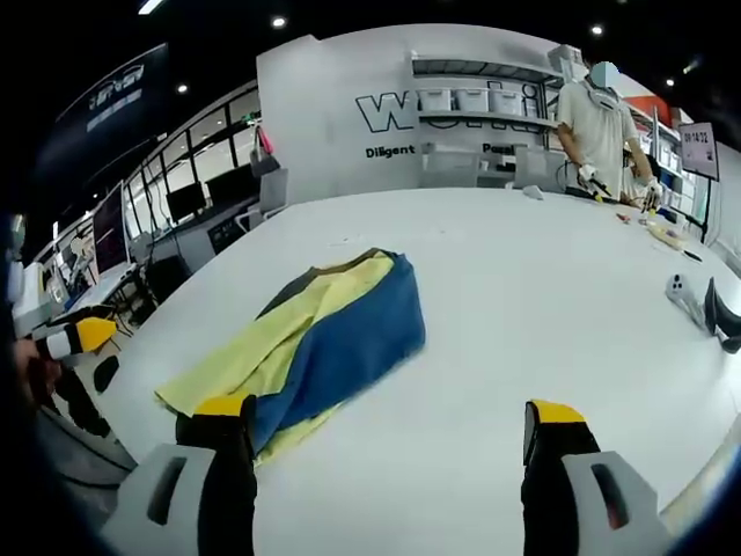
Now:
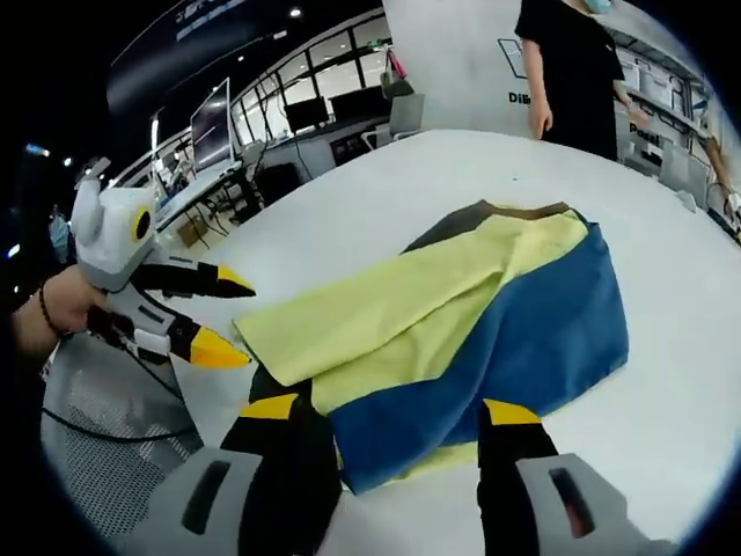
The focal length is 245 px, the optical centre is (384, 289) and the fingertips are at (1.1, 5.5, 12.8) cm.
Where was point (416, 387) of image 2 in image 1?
[264, 399]
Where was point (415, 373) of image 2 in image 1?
[263, 392]
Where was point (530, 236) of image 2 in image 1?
[340, 284]
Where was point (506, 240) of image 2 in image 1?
[320, 292]
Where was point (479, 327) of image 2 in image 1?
[297, 355]
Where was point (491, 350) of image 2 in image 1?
[305, 365]
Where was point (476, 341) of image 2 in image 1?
[296, 363]
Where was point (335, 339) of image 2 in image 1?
[218, 384]
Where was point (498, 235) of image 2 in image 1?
[315, 291]
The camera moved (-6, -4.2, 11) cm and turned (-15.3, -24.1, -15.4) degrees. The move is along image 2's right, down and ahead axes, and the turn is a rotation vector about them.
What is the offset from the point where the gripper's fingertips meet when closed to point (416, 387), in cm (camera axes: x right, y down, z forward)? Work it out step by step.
Same point in image 1: (264, 399)
Lens distortion: too large to triangulate
Estimated depth: about 15.2 cm
Right of the camera: about 2.1 cm
Down from the camera: about 6.5 cm
Offset = (right, down, depth) - fingertips = (2.1, 6.5, 15.2) - (1.1, 5.5, 12.8) = (1.0, 1.0, 2.4) cm
Between the fingers? no
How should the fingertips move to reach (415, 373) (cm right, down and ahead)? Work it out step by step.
Same point in image 1: (263, 392)
Lens distortion: too large to triangulate
Estimated depth: about 16.5 cm
Right of the camera: about 2.2 cm
Down from the camera: about 5.9 cm
Offset = (right, down, depth) - fingertips = (2.2, 5.9, 16.5) - (1.1, 5.5, 12.8) = (1.1, 0.4, 3.7) cm
Between the fingers? no
